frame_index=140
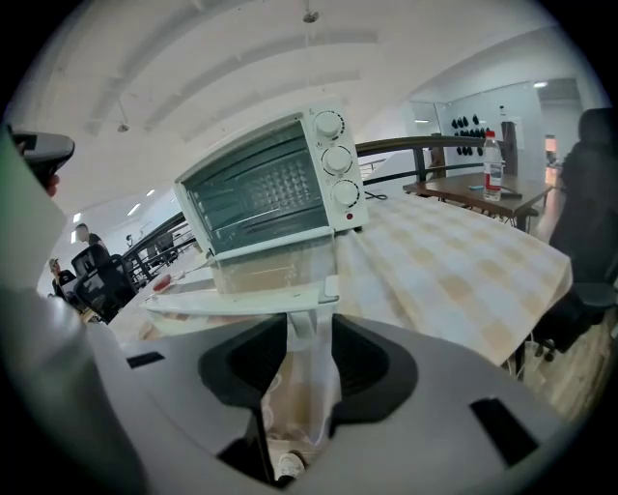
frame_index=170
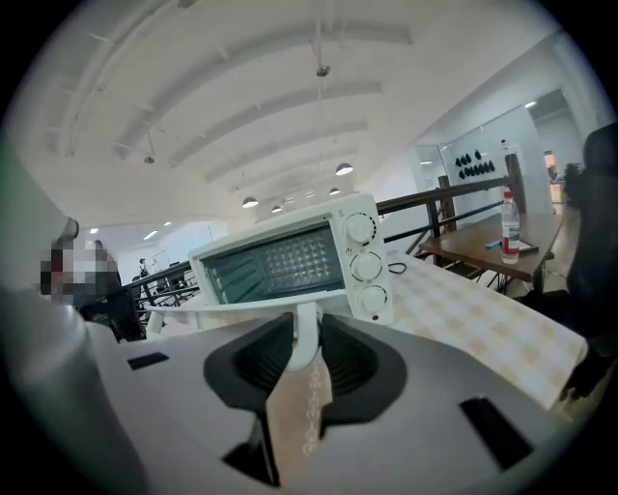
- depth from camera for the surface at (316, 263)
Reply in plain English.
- The z-distance from the camera to the surface at (316, 263) is 49.7 cm.
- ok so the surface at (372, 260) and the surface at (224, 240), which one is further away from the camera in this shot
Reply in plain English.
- Of the surface at (372, 260) and the surface at (224, 240), the more remote from the camera is the surface at (224, 240).
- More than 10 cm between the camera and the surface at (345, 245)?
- Yes
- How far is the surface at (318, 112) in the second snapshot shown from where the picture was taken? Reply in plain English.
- From the look of it, the surface at (318, 112) in the second snapshot shown is 282.9 cm from the camera.
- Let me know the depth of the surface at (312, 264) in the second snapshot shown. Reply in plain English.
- The surface at (312, 264) in the second snapshot shown sits 50.1 cm from the camera.
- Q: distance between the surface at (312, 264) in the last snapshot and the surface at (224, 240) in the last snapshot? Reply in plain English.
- The distance from the surface at (312, 264) in the last snapshot to the surface at (224, 240) in the last snapshot is 30.2 cm.
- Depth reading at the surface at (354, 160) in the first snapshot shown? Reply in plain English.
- The distance between the camera and the surface at (354, 160) in the first snapshot shown comes out to 23.5 cm.
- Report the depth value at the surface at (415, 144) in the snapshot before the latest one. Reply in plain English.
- The surface at (415, 144) in the snapshot before the latest one appears at a camera distance of 69.1 cm.
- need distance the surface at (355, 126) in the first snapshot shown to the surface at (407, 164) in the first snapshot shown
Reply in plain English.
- The direct distance between the surface at (355, 126) in the first snapshot shown and the surface at (407, 164) in the first snapshot shown works out to 359.6 cm.
